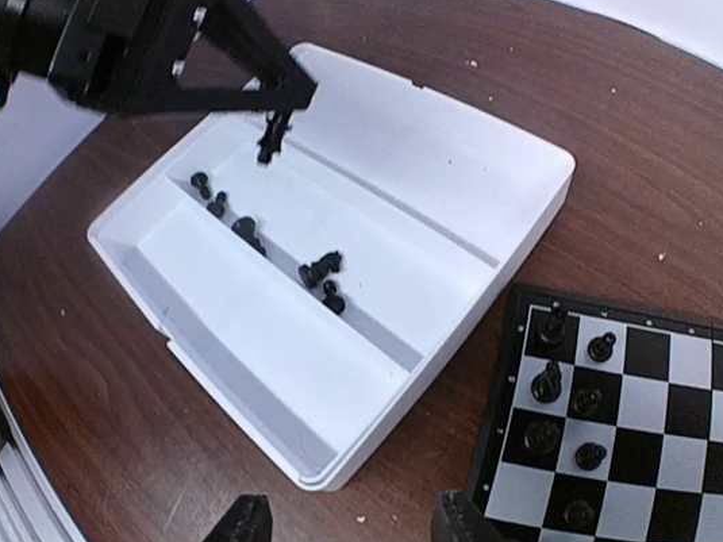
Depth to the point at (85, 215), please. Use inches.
16.0 inches, roughly.
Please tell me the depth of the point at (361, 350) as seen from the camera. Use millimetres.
About 286 millimetres.
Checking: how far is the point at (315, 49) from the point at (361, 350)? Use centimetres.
About 28.2 centimetres apart.
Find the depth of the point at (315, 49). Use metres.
It's about 0.394 metres away.
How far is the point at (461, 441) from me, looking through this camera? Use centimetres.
About 25.2 centimetres from the camera.
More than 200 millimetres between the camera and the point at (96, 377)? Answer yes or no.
yes
